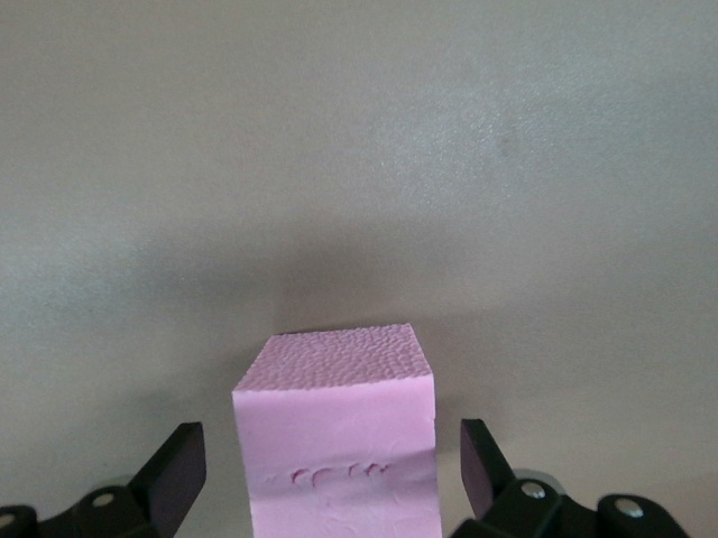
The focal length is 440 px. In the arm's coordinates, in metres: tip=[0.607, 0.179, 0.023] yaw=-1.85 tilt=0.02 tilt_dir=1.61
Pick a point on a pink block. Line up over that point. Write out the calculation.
Pink block: pixel (337, 436)
Spot straight below the gripper: (333, 428)
Offset right in the image ≈ 0.003 m
Offset up in the image ≈ 0.013 m
Image right, in the arm's axes = (cos(yaw), sin(yaw)) = (cos(-1.85), sin(-1.85)) = (-0.276, -0.961)
Image up, in the arm's axes = (-sin(yaw), cos(yaw)) = (0.961, -0.276)
Move = offset right × image right + offset up × image up = 0.003 × (-0.276, -0.961) + 0.013 × (0.961, -0.276) = (0.012, -0.006) m
New position = tip + move = (0.607, 0.179) + (0.012, -0.006) = (0.619, 0.173) m
Distance to move = √(0.012² + (-0.006)²) = 0.013 m
Already lined up (within 0.02 m)? 0.013 < 0.02, so yes
